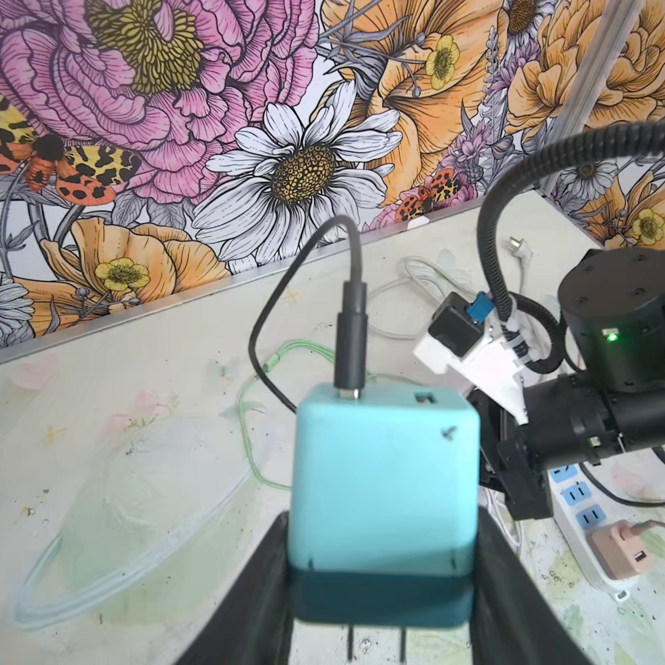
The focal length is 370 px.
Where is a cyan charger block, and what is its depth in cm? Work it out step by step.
Location: (385, 474)
Endpoints: (291, 500), (476, 509)
Size in pixels = sqrt((476 - 291)^2 + (509 - 500)^2) = 185 px
Real size ≈ 3.9 cm
Distance = focal length * real size / size in pixels = 370 * 3.9 / 185 = 7.8 cm
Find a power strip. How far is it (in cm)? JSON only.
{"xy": [578, 511], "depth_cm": 41.2}
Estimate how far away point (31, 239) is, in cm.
44.2
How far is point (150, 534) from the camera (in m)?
0.387
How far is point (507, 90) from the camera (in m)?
0.649
